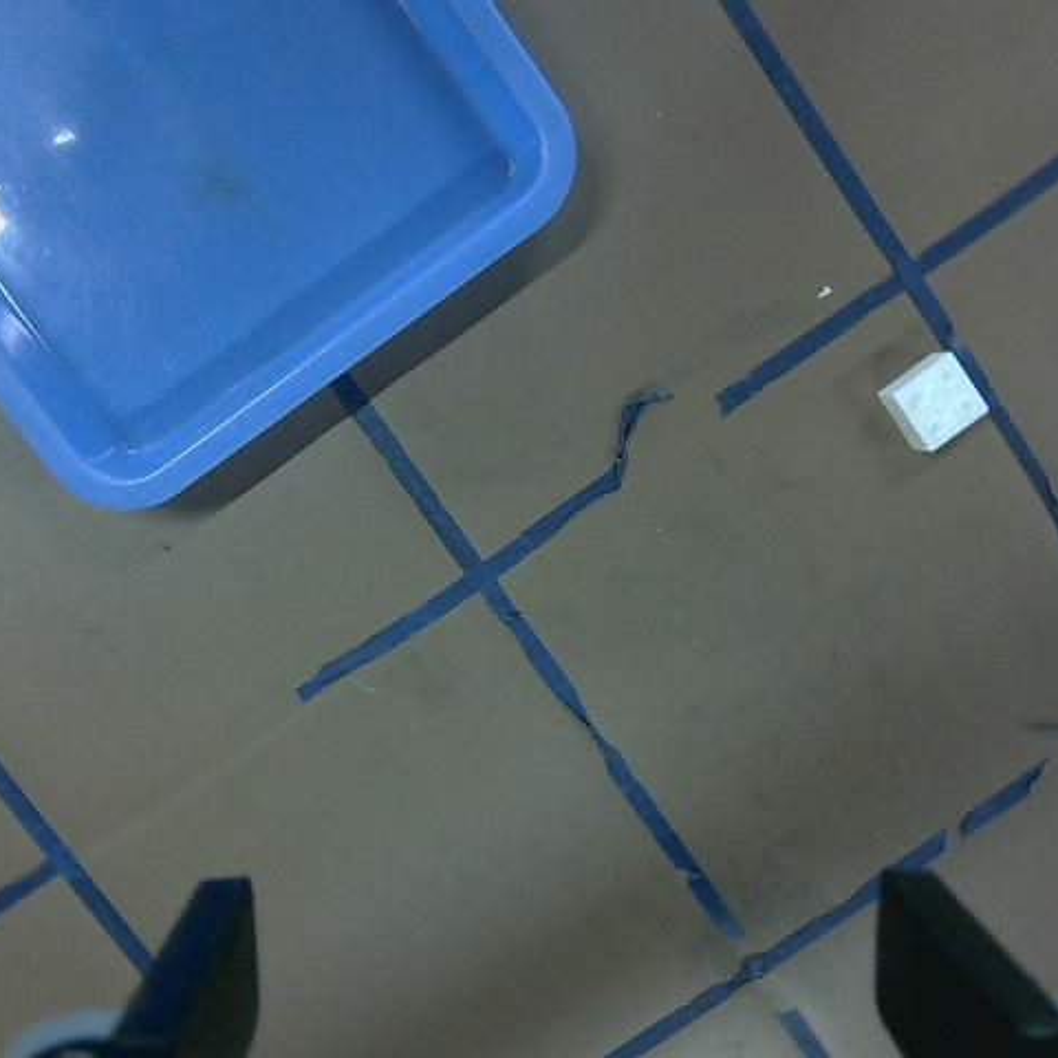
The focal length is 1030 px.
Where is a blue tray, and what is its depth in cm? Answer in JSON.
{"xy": [164, 214], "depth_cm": 45.2}
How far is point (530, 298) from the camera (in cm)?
46.1
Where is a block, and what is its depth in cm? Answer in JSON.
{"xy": [933, 402], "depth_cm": 45.0}
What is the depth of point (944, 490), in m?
0.476
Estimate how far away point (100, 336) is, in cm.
45.7
